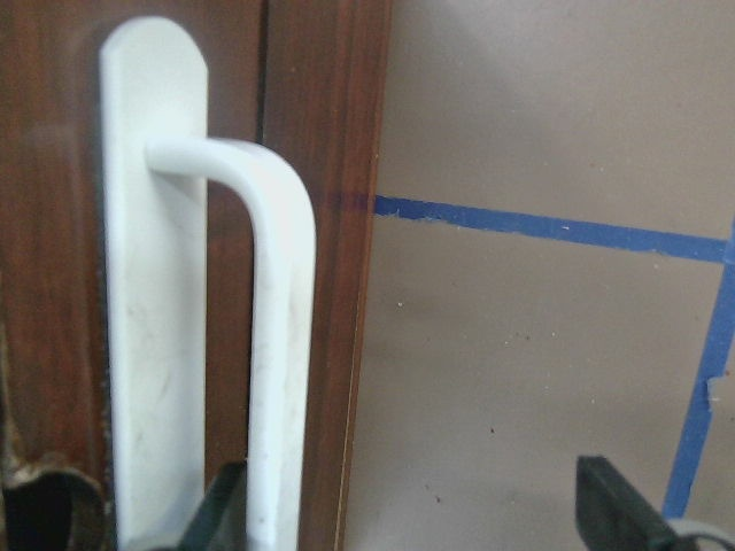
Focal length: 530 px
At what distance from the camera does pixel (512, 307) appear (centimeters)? Looks like 25.3 cm.
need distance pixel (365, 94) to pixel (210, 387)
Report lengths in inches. 5.5 in or so.
